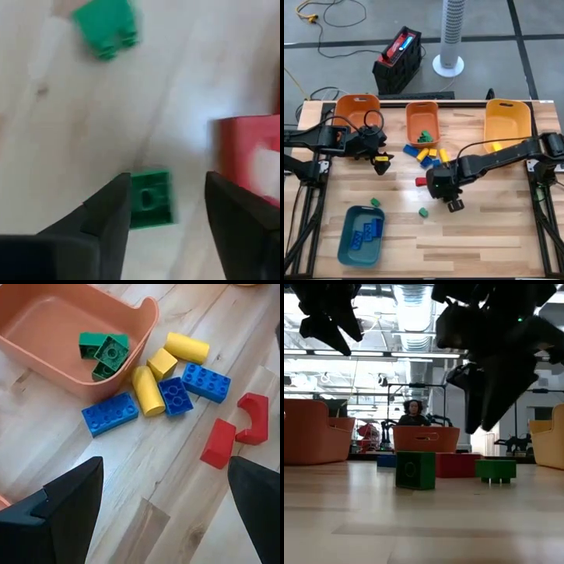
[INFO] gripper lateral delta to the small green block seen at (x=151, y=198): Left: 0.5 cm.
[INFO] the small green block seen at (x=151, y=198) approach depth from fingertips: 2.6 cm.
